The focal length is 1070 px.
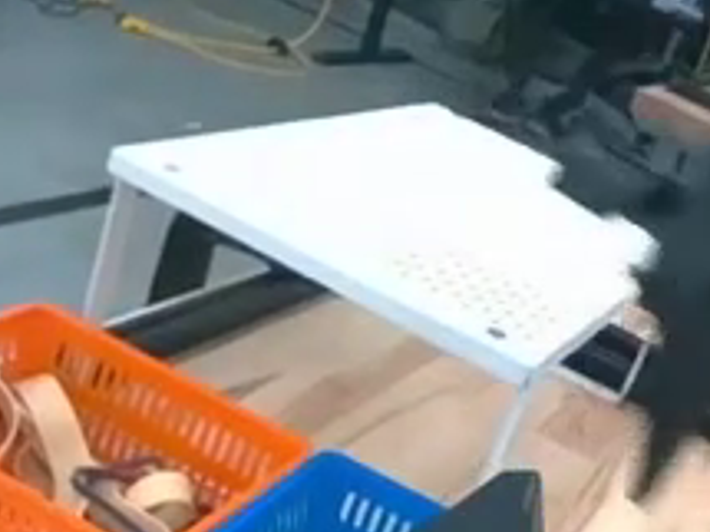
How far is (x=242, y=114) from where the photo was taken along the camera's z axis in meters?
4.039

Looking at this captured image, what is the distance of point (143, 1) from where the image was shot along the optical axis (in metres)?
4.929

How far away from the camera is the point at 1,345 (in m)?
0.526

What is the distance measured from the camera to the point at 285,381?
65.8 cm

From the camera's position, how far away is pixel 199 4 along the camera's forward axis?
17.033 ft

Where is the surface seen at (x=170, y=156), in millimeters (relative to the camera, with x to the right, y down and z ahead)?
(-82, -50, 542)

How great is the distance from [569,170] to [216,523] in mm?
193

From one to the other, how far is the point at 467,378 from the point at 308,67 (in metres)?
4.238

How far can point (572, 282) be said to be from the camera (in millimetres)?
543

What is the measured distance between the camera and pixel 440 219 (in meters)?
0.571

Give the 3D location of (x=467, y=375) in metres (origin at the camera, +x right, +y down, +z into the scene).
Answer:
(0.077, 0.074, 0.730)

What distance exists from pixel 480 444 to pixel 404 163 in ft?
0.570

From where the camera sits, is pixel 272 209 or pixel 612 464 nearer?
pixel 272 209

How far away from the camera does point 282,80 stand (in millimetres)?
4577

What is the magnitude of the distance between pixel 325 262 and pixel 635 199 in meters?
0.183

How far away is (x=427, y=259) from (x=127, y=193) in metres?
0.140

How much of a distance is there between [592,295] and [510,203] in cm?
11.8

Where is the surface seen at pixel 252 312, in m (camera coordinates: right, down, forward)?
(-0.061, 0.030, 0.723)

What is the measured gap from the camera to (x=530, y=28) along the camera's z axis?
16.292ft
